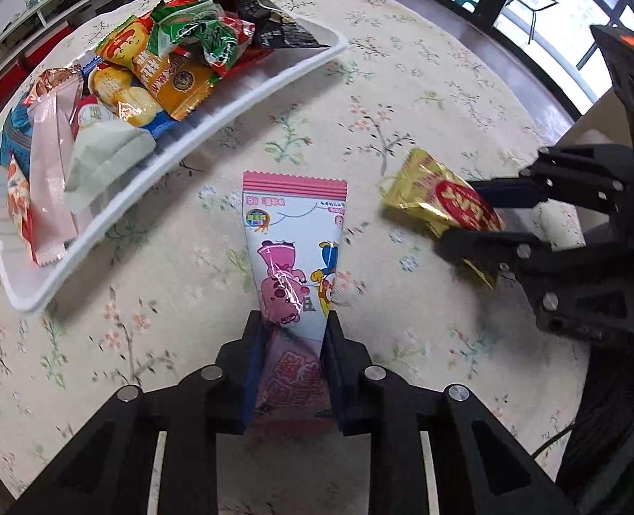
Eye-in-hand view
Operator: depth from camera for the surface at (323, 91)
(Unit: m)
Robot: Its depth is about 0.18 metres.
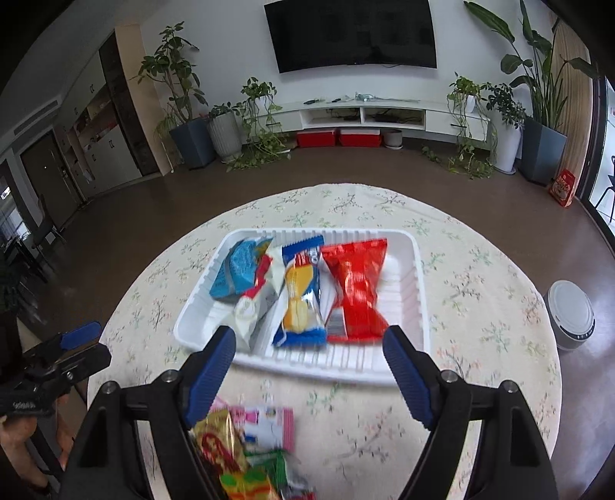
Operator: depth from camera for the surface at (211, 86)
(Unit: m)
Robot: Its depth is about 1.79 metres.
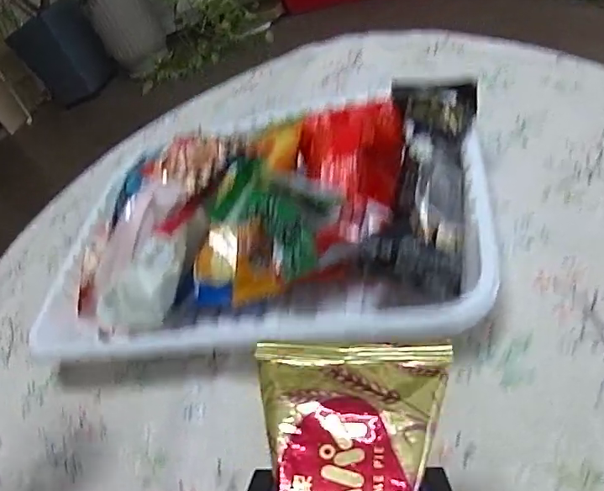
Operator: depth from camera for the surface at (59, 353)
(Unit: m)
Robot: Its depth is about 0.27 metres.
